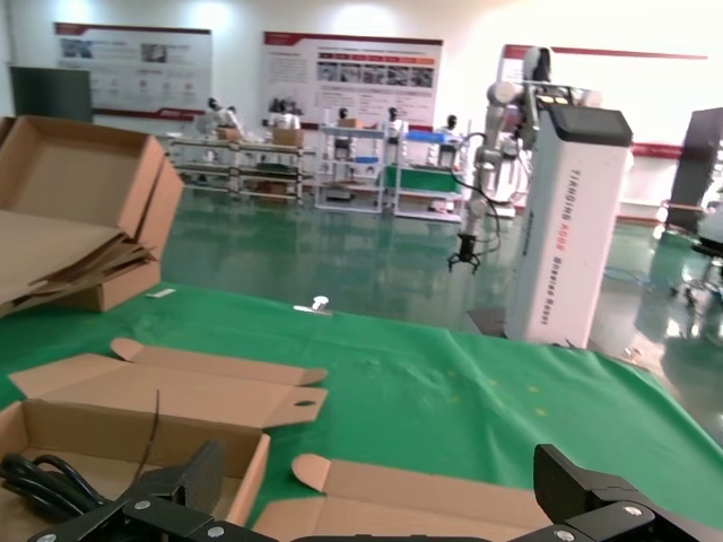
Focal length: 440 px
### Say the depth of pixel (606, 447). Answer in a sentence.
The distance between the lens and pixel (606, 447) is 1.7 feet.

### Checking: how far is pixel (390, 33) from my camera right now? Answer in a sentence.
Pixel (390, 33) sits 19.0 feet from the camera.

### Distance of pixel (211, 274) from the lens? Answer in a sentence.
Seen from the camera, pixel (211, 274) lies at a depth of 10.5 feet.

